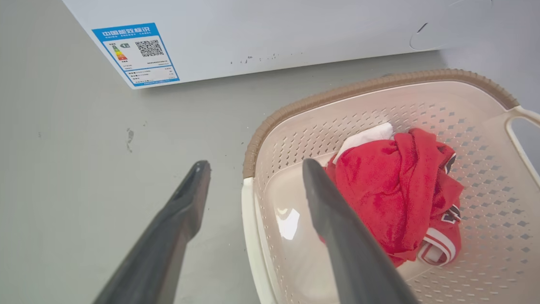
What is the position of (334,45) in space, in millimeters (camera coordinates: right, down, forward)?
(96, -159, 354)

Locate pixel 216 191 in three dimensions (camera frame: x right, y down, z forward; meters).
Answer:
(-0.084, 0.061, 0.368)

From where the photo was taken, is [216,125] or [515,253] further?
[216,125]

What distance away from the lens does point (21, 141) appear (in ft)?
1.283

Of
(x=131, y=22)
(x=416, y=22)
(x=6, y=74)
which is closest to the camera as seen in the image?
(x=131, y=22)

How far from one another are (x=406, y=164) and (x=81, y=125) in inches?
20.30

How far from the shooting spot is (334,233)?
6.9cm

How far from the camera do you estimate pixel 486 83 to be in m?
0.246

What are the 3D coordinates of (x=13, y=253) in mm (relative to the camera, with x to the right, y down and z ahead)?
(-393, 156, 329)

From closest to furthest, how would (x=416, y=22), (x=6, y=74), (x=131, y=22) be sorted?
(x=131, y=22), (x=416, y=22), (x=6, y=74)

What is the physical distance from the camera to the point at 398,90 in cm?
26.1

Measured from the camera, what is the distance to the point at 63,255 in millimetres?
331

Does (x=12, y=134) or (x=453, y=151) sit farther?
(x=12, y=134)

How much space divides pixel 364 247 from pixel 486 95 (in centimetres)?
30.5

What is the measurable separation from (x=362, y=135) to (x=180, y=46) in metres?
0.267

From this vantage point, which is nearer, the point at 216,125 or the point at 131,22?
the point at 131,22

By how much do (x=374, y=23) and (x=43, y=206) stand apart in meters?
0.575

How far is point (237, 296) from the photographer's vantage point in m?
0.320

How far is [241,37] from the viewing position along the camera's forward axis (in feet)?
1.005

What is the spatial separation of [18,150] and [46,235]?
0.563ft

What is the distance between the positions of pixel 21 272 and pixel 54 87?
12.85 inches

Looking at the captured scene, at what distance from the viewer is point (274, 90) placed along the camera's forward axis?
0.426 meters

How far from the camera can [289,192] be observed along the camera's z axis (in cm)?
35.9
